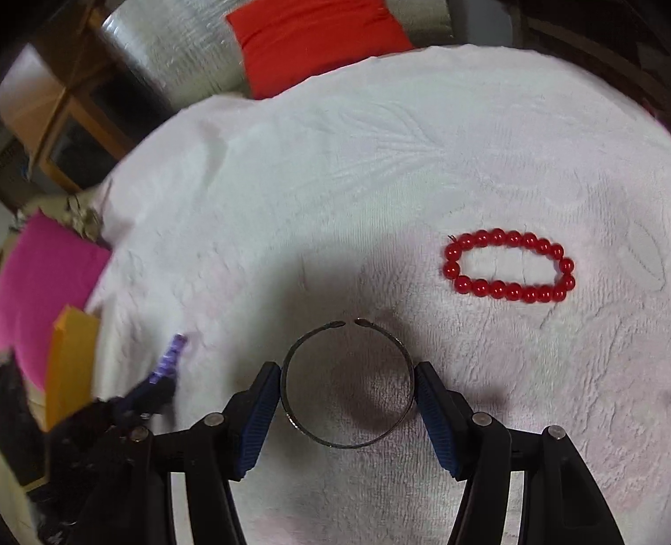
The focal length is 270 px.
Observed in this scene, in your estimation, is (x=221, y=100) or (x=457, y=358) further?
(x=221, y=100)

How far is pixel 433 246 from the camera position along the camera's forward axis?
0.13 metres

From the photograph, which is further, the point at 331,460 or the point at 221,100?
the point at 221,100

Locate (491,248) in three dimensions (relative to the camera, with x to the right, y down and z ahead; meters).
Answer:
(0.079, -0.013, 0.120)

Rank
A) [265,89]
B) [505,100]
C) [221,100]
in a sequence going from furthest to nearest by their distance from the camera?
[265,89], [221,100], [505,100]

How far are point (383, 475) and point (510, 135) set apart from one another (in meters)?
0.23

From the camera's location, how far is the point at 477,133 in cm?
16.5

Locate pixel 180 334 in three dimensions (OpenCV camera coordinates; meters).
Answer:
(-0.120, 0.045, 0.179)

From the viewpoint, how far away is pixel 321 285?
0.15m

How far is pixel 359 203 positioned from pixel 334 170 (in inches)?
1.89

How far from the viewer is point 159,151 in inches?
15.21

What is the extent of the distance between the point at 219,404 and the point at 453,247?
0.519ft

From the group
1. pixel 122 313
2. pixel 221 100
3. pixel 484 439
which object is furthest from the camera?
pixel 221 100

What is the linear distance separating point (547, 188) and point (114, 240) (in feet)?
2.28

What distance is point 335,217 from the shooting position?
0.17 meters

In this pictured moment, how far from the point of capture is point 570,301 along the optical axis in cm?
9.4

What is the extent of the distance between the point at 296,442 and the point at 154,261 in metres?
0.26

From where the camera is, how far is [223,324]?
16.6 centimetres

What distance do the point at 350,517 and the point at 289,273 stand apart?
13.8 centimetres

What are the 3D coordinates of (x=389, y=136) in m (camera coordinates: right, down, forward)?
(0.043, -0.111, 0.195)

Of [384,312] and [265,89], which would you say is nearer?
[384,312]

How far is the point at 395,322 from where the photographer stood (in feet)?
0.41

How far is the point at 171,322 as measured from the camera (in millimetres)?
192
